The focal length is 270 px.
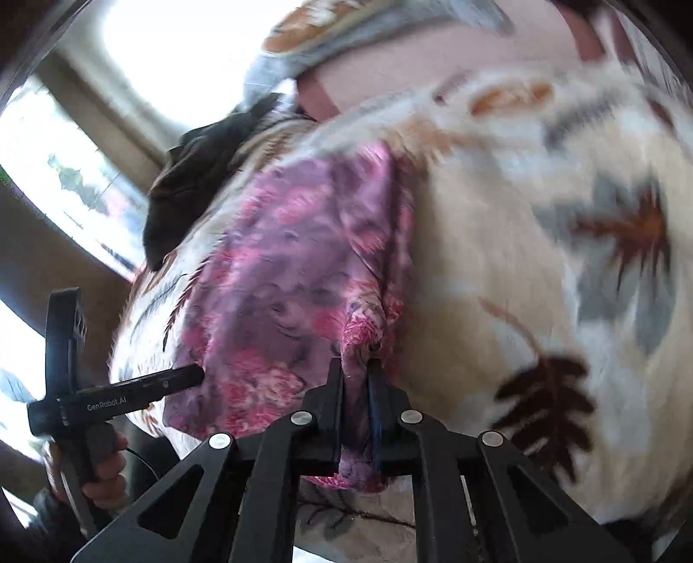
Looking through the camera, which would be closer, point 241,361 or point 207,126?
point 241,361

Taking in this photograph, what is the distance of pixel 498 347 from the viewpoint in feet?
0.400

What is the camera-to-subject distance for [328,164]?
26.7 centimetres

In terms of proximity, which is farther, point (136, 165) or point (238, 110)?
point (136, 165)

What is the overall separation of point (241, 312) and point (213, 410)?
0.077 metres

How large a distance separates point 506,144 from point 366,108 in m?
0.356

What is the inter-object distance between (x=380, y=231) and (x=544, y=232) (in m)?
0.116

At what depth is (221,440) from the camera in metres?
0.063

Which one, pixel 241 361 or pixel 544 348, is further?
pixel 241 361

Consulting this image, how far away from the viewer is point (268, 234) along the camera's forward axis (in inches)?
9.47

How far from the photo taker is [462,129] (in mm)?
258

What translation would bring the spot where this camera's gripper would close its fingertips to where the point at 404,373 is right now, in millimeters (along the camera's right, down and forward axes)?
(30, 7, 12)

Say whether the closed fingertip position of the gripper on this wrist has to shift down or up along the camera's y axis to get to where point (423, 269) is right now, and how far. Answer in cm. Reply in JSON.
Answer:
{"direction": "up", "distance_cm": 5.4}

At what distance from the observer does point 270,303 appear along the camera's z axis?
18.7 centimetres

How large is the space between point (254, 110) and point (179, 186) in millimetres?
295

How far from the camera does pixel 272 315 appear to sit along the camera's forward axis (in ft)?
0.593

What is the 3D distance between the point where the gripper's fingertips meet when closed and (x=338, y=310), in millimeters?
42

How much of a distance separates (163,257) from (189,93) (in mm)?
794

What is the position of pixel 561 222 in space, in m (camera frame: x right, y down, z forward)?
(0.146, -0.049, 0.135)

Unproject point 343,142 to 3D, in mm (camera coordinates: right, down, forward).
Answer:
(-8, -253, 393)

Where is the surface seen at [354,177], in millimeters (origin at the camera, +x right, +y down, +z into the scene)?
(6, -112, 239)

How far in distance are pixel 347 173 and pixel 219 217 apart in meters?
0.299

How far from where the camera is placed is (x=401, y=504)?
101 mm

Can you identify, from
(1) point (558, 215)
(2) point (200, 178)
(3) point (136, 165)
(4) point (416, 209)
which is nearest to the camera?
(1) point (558, 215)

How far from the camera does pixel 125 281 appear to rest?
0.785 m

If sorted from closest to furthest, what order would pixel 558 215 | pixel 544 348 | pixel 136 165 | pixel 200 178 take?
pixel 544 348
pixel 558 215
pixel 200 178
pixel 136 165

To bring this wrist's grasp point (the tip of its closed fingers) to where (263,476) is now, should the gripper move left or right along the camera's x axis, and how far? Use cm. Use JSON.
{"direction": "left", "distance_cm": 2.1}
